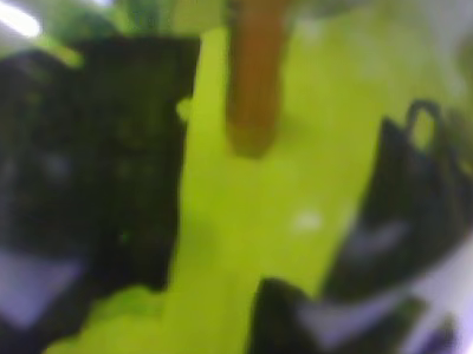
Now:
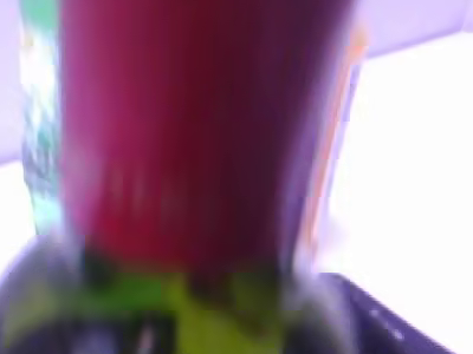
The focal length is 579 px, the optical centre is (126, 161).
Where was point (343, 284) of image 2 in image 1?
moved
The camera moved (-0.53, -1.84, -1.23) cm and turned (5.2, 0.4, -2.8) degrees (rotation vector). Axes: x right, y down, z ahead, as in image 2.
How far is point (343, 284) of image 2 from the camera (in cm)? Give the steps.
In image 1: it moved, so can't triangulate
Depth by eye ≈ 11.0 cm
